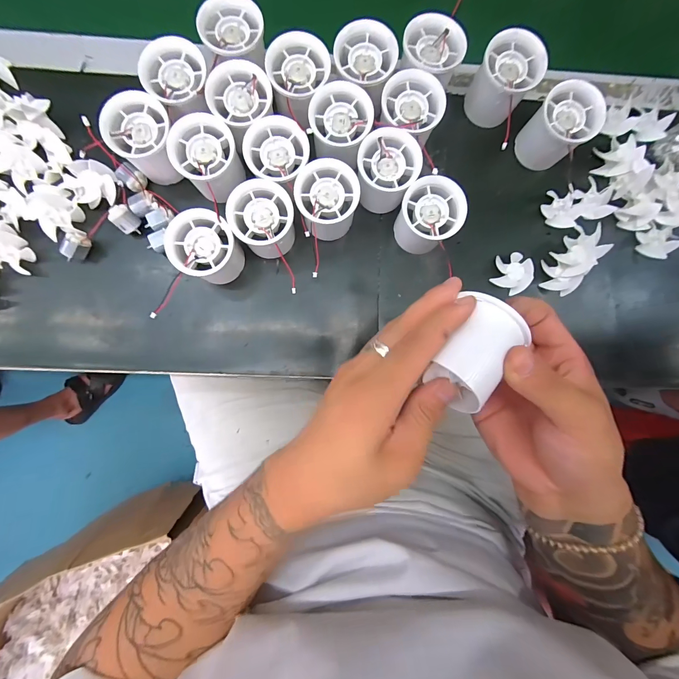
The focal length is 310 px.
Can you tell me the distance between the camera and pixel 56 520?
48.81 inches

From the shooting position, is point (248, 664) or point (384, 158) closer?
point (248, 664)

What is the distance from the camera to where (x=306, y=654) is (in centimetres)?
18.9

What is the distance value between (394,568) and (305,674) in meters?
0.094

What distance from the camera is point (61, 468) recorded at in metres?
1.244

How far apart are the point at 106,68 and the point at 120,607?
0.490 meters

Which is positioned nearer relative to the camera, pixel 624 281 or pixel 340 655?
pixel 340 655

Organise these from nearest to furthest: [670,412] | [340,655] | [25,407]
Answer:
1. [340,655]
2. [25,407]
3. [670,412]

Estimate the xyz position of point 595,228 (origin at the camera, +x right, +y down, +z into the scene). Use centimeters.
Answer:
(26.2, -11.3, 31.8)

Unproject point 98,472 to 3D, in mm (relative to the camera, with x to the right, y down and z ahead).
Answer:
(-1049, 578, 1353)

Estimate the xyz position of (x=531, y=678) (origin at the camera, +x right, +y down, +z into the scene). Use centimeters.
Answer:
(11.0, 19.4, 17.8)

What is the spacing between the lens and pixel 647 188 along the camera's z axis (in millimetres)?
314

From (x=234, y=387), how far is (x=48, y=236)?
252 millimetres

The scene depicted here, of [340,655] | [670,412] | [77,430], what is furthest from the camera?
[77,430]

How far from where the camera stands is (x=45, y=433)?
1188 millimetres

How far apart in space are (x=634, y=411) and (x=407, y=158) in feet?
4.173

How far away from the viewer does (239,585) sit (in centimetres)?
20.9

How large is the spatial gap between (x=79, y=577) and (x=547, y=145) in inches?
46.09

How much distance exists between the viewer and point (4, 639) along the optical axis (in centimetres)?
68.6

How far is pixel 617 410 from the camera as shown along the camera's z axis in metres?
1.093

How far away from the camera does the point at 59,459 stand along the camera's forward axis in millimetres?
1236

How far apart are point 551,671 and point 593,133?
1.350 feet

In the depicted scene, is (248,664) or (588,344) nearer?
(248,664)
